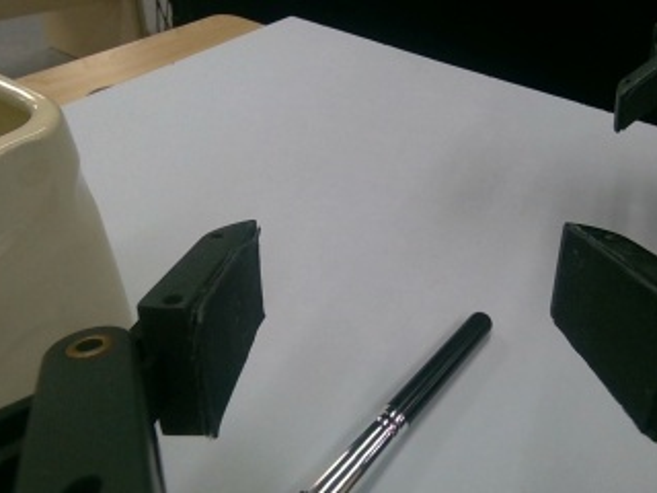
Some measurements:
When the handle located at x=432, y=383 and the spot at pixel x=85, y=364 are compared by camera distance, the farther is the handle located at x=432, y=383.
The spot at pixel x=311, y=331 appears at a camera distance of 21.2 centimetres.
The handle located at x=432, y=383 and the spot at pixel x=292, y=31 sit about 42.3 centimetres from each other.
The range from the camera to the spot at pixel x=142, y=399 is 6.2 centimetres.
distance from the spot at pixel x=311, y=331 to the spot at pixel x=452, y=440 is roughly 7.8 centimetres
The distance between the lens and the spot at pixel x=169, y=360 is 7.5 centimetres.
